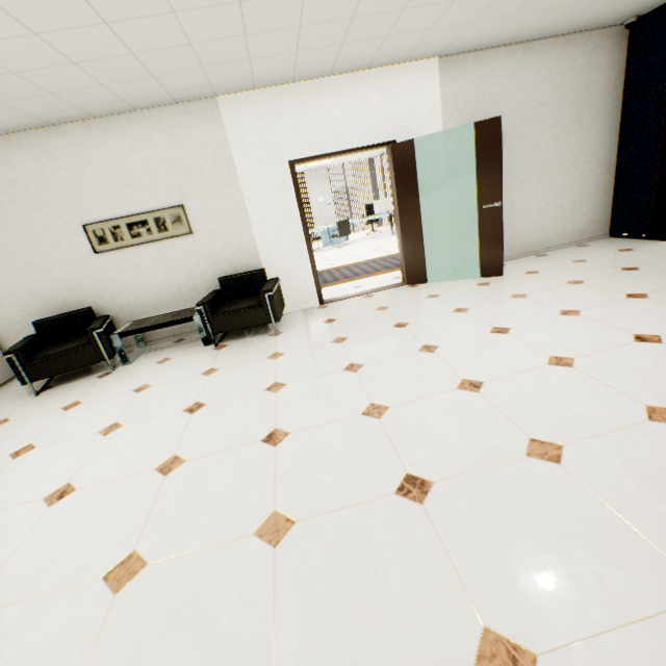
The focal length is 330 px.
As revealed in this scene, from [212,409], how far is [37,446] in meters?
1.57

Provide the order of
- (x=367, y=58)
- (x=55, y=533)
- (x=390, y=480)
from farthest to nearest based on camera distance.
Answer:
1. (x=367, y=58)
2. (x=55, y=533)
3. (x=390, y=480)

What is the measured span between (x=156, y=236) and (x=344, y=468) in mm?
4298

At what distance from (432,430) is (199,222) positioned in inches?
166

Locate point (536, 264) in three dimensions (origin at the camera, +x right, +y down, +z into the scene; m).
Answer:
(3.13, -1.05, 5.12)

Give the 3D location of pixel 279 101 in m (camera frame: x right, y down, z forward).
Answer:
(-0.71, -3.06, 4.39)

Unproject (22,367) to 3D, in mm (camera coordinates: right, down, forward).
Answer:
(-3691, 414, 3957)

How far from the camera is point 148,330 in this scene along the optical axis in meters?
4.39

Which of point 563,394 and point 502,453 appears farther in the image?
point 563,394

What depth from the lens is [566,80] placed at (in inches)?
192

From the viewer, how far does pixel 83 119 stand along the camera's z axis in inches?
161

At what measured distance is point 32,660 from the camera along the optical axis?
1.35 metres

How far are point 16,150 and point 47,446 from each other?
3.77 m

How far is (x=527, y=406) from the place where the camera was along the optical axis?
218cm

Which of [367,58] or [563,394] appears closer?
[563,394]

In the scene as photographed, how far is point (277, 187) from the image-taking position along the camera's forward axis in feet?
15.5

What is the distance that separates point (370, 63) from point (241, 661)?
18.4 feet

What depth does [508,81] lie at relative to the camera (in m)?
4.75

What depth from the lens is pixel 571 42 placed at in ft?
15.5

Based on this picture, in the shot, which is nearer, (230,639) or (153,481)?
(230,639)

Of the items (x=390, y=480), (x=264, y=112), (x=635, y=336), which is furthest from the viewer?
(x=264, y=112)

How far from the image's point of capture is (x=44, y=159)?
4203 millimetres

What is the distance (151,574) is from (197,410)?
150 cm
